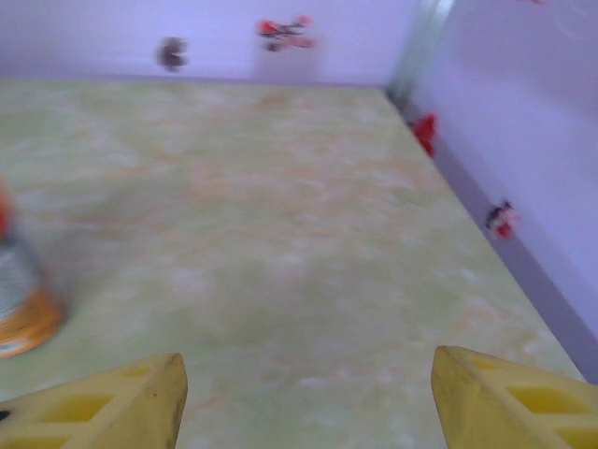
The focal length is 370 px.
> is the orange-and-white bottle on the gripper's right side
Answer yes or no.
no
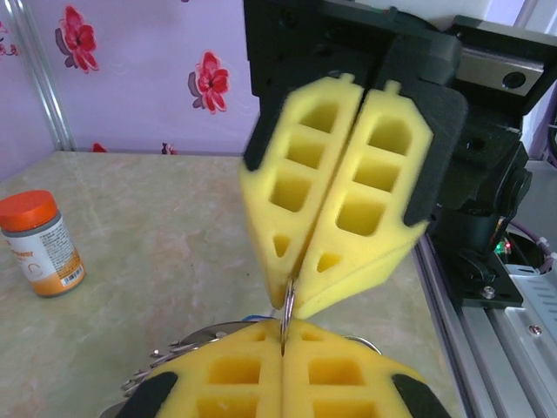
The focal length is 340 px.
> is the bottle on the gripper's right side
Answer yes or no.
no
